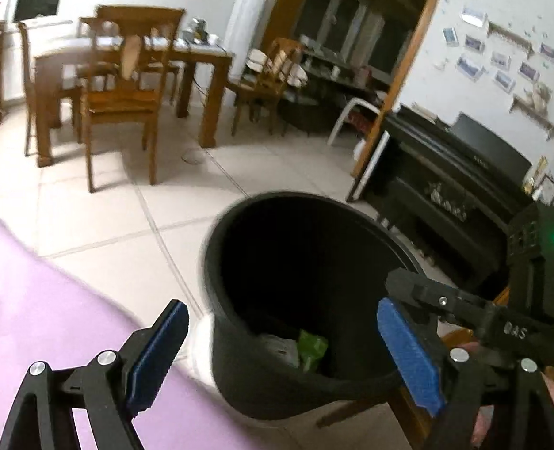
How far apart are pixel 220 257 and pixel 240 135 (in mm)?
2411

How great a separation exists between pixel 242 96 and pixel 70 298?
262.1cm

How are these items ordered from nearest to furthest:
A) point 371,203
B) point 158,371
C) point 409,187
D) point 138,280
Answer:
point 158,371
point 138,280
point 409,187
point 371,203

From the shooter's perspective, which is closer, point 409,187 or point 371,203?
point 409,187

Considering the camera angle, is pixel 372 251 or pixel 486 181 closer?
pixel 372 251

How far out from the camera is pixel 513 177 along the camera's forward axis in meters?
1.10

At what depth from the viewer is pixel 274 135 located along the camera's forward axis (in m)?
2.76

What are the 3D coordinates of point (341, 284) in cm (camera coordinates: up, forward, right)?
(-9.6, 43.0, 10.5)

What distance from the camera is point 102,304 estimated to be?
181 millimetres

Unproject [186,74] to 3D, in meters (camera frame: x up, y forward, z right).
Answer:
(1.451, 2.246, -0.875)

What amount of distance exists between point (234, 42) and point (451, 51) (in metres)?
2.42

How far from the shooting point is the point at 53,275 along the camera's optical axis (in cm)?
17.7

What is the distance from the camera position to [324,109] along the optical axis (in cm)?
303.4

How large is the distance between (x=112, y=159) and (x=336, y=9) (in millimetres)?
4248

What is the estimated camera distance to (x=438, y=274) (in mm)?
1705

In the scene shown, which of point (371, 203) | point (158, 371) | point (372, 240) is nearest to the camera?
point (158, 371)

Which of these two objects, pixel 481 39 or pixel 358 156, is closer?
pixel 481 39

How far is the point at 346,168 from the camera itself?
2.67m

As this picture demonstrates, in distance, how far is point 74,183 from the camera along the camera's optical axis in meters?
1.33

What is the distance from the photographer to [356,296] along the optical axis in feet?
1.35

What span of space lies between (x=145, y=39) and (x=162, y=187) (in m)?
0.88

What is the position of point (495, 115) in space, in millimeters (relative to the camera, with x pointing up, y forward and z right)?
(785, 1354, 1527)

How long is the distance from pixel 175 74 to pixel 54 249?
2.29 metres
